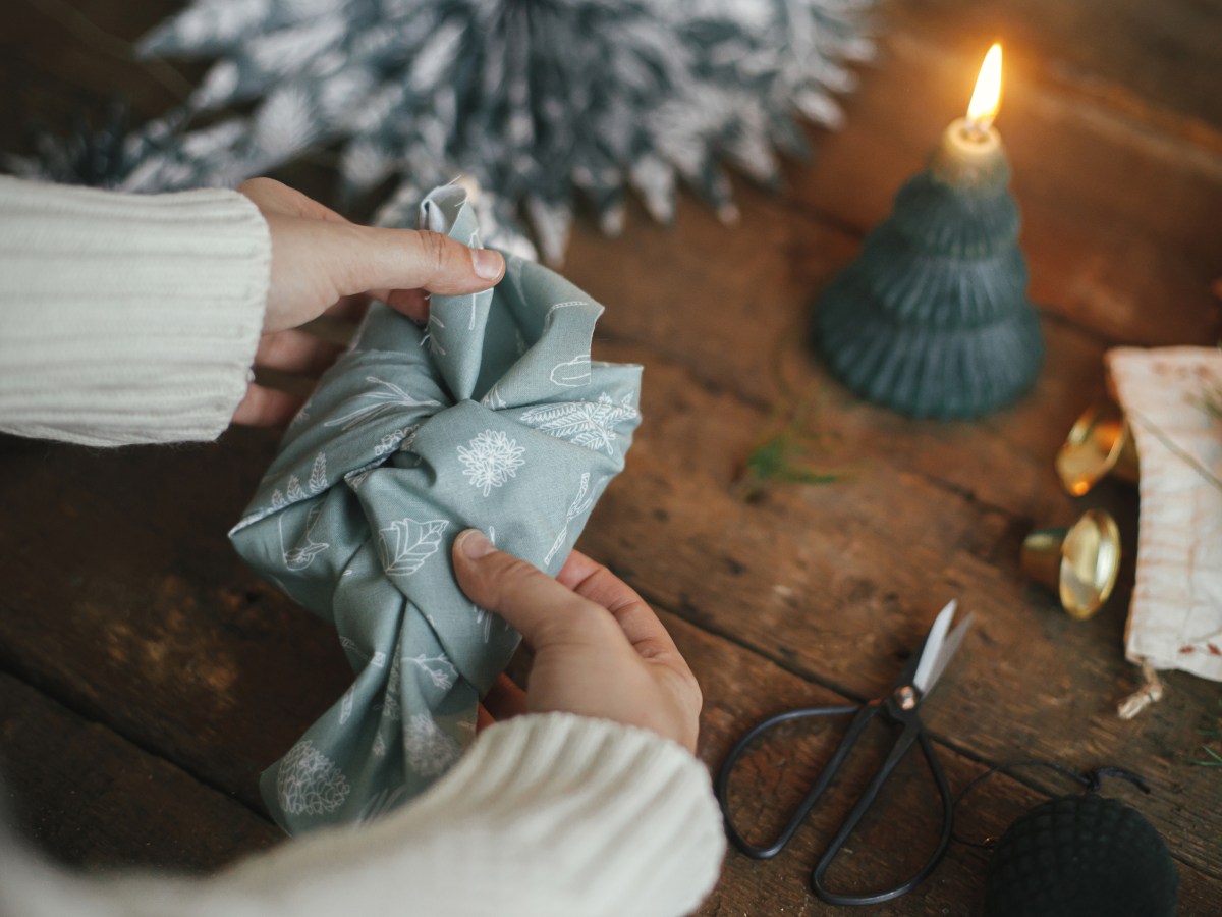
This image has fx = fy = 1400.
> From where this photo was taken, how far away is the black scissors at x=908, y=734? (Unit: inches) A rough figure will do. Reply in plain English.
From where the picture was taken, the black scissors at x=908, y=734 are about 24 inches away.
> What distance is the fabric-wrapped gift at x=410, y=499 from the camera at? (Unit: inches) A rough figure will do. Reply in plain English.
Measured from the camera, the fabric-wrapped gift at x=410, y=499 is 22 inches away.
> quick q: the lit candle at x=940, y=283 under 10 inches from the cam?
no
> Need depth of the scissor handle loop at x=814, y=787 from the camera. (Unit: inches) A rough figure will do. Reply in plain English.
The picture puts the scissor handle loop at x=814, y=787 at a depth of 24 inches.
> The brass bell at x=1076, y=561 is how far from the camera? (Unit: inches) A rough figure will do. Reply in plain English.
Relative to the camera, the brass bell at x=1076, y=561 sits at a depth of 26 inches.
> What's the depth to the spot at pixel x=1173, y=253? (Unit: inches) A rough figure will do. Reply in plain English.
Looking through the camera, the spot at pixel x=1173, y=253 is about 32 inches away.
